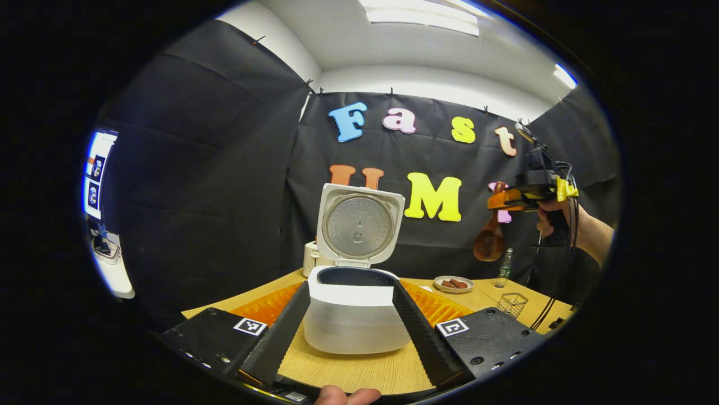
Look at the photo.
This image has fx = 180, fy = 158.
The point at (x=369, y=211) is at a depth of 462 millimeters.
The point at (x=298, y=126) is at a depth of 1035 millimeters.
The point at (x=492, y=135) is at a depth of 898 millimeters.
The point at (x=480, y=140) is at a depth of 924 millimeters.
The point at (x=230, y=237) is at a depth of 673 millimeters.
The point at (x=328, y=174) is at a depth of 1027 millimeters.
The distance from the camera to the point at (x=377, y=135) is 1023 millimeters.
